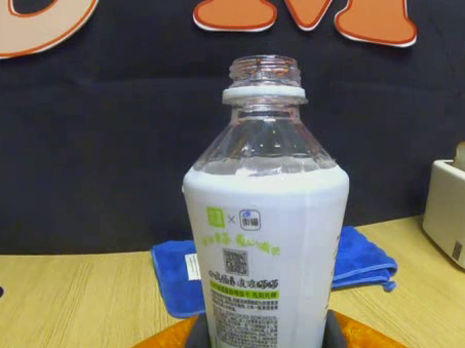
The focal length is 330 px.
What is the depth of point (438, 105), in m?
0.497
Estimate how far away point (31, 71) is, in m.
0.381
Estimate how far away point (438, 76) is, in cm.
47.6
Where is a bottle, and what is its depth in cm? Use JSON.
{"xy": [266, 256], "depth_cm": 10.0}
